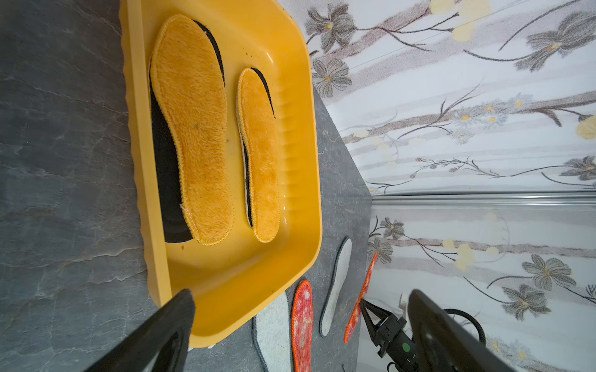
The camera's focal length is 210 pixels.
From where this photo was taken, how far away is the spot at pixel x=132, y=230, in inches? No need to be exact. around 8 inches
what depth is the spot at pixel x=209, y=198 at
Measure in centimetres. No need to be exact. around 22 centimetres
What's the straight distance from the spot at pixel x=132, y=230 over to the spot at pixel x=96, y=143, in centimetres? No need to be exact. around 8 centimetres
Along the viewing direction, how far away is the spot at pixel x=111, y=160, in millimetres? around 182 millimetres
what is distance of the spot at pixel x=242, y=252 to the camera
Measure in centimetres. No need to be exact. around 29 centimetres
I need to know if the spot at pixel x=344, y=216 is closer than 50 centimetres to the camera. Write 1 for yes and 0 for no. 0
